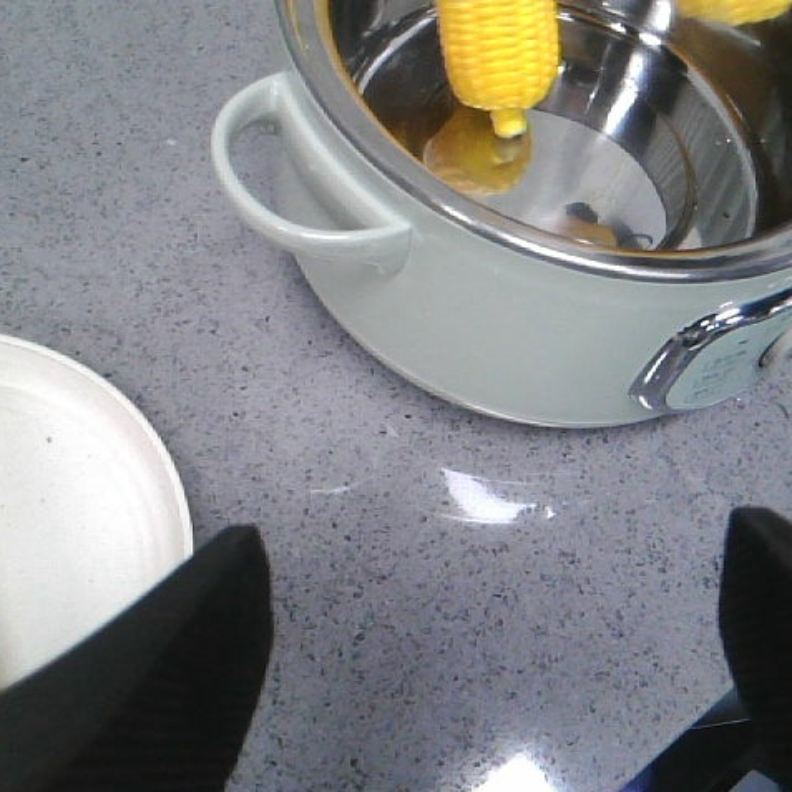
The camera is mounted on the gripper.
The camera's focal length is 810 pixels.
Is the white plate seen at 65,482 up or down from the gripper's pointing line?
Down
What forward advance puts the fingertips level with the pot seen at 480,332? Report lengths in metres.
About 0.158 metres
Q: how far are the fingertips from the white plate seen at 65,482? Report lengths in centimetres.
About 24.0 centimetres
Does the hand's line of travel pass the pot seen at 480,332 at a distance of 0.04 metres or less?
Yes
